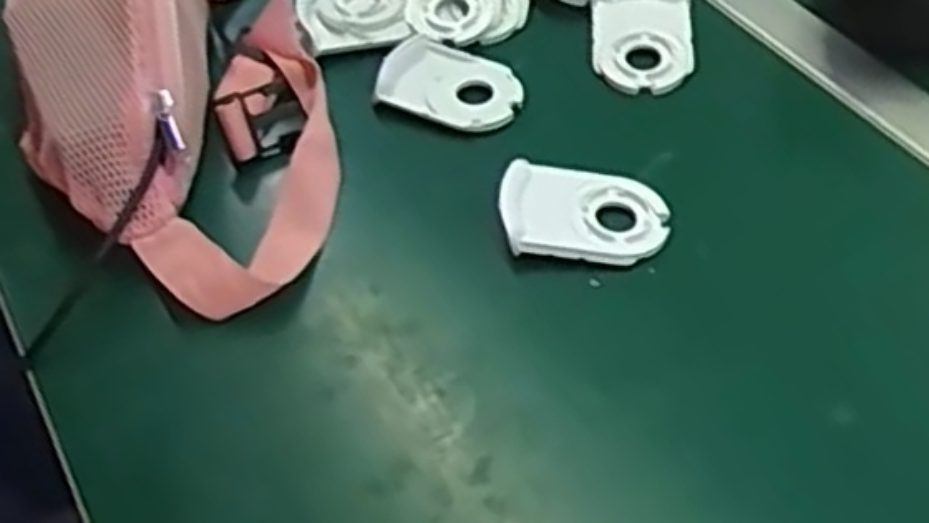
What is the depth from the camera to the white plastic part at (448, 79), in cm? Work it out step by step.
Opposite edges: (381, 63), (518, 110)
Real span parallel to the image plane ~ 8.4 cm
Apparent span = sqrt((518 - 381)**2 + (110 - 63)**2) = 145 px
Focal length ~ 1090 px
Depth = focal length * real span / apparent span = 1090 * 8.4 / 145 = 63.1 cm
